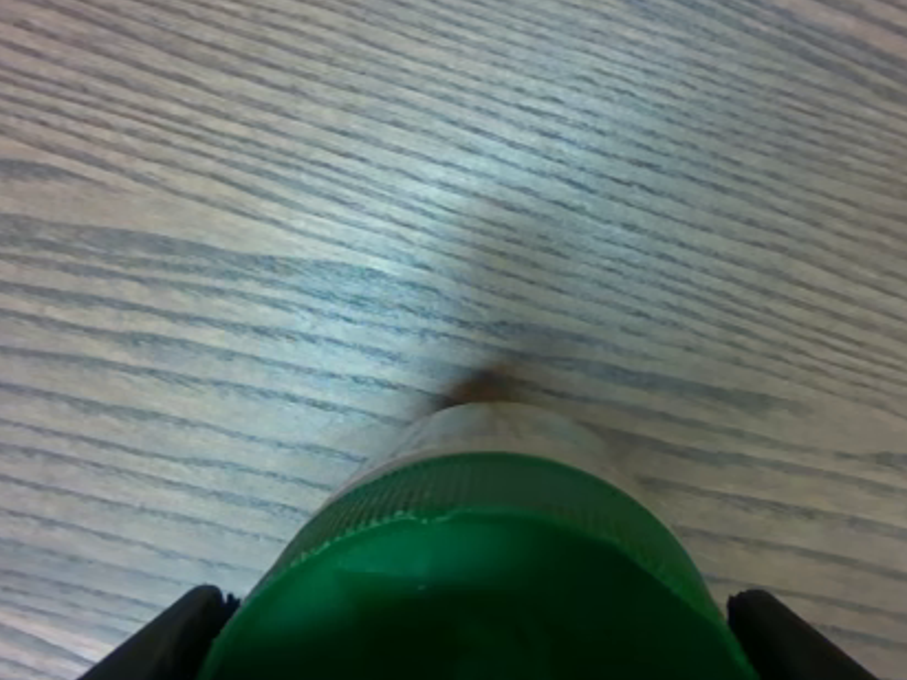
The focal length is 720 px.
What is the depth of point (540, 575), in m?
0.068
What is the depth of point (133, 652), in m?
0.071
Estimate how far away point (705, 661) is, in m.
0.070
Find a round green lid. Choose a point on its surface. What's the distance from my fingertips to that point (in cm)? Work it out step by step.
Where the fingertips would meet: at (498, 629), depth ~ 9.5 cm
Round green lid: at (478, 623), depth ~ 6.9 cm
Ahead = object depth - fingertip depth = 6.9 - 9.5 = -2.6 cm
Right of the fingertips ~ -0.2 cm
Down from the fingertips ~ -1.0 cm
Distance = sqrt(ahead**2 + right**2 + down**2) = sqrt((-2.6)**2 + (-0.2)**2 + (-1.0)**2) = 2.8 cm
